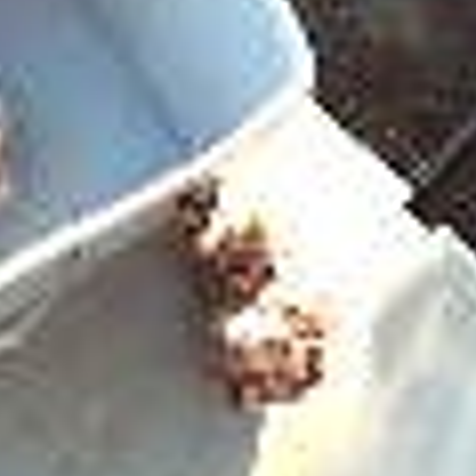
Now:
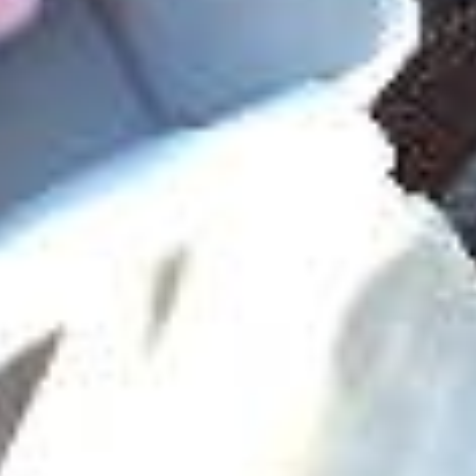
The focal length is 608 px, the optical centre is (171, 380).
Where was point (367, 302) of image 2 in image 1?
[392, 307]
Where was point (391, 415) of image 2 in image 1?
[426, 405]
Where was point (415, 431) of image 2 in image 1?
[454, 423]
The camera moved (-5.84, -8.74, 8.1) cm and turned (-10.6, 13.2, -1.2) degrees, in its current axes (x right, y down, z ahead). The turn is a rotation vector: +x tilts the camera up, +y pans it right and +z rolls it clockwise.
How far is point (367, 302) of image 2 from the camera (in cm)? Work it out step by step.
In image 1: (392, 307)
Lens distortion: too large to triangulate
Depth ≈ 37.4 cm
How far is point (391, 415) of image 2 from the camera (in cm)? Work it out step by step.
In image 1: (426, 405)
Lens distortion: too large to triangulate
Depth ≈ 39.8 cm
